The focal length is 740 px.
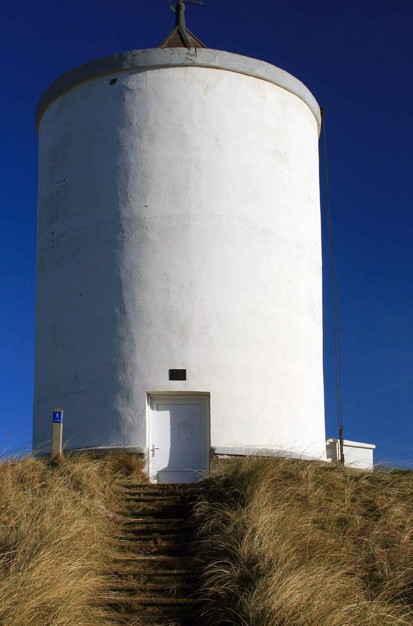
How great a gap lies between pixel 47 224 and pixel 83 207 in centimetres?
114

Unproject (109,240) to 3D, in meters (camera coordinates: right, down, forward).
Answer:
(-1.85, -1.38, 14.16)

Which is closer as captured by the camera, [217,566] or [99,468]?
[217,566]

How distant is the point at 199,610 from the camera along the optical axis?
751 centimetres

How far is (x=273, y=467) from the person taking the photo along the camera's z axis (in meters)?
10.8

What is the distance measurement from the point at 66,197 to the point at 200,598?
31.2ft

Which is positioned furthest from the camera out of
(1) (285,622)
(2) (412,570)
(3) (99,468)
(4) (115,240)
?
(4) (115,240)

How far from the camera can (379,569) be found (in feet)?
25.7

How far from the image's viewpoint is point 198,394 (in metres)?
13.6

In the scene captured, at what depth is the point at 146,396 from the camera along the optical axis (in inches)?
527

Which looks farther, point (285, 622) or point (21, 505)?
point (21, 505)

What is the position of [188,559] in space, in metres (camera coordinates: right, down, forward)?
(-0.21, 2.92, 8.78)

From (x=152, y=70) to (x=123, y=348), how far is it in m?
5.55

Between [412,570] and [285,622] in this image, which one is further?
[412,570]

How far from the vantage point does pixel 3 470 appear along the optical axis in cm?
1029

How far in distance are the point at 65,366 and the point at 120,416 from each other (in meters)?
1.65

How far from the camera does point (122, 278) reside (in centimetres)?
1393

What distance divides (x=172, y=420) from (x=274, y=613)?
731 centimetres

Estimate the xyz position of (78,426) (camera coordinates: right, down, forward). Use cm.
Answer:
(-239, 212, 1377)

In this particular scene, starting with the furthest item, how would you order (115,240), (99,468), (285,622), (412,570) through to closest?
(115,240), (99,468), (412,570), (285,622)

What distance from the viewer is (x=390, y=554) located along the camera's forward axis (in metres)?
8.33

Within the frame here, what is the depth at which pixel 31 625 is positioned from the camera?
20.4 ft

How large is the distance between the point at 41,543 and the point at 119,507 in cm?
286
